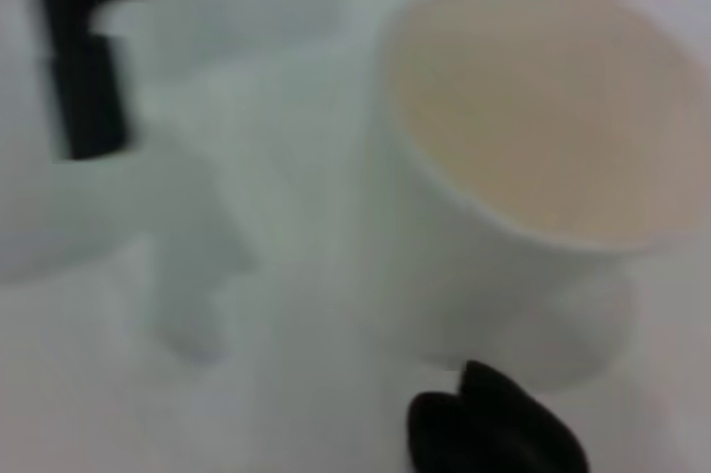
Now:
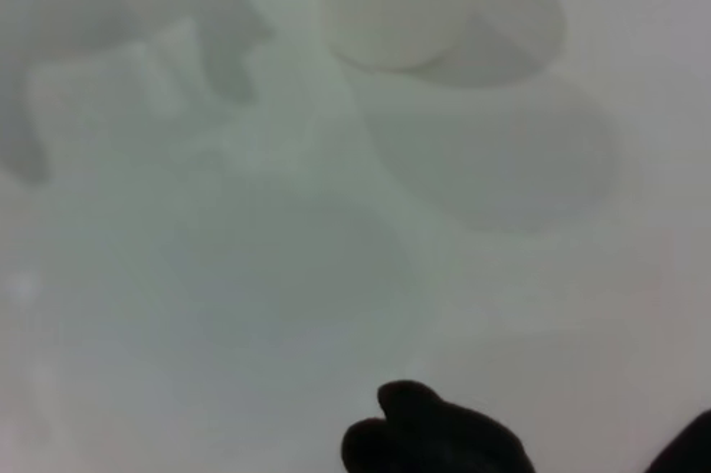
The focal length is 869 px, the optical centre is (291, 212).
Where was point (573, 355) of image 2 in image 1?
out of view
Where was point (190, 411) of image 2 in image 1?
out of view
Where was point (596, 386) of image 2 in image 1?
out of view
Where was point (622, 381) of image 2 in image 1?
out of view
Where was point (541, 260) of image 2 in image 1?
out of view
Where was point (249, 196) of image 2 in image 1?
out of view
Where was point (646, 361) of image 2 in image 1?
out of view
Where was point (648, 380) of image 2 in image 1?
out of view
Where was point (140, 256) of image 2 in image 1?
out of view
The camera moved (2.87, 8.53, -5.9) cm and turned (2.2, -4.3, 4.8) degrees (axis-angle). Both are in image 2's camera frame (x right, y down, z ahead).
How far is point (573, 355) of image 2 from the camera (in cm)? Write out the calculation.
Match in image 1: out of view, so can't triangulate
Depth ≈ 25.5 cm
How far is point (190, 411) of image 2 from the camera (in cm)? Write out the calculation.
Match in image 1: out of view, so can't triangulate
Depth ≈ 23.5 cm
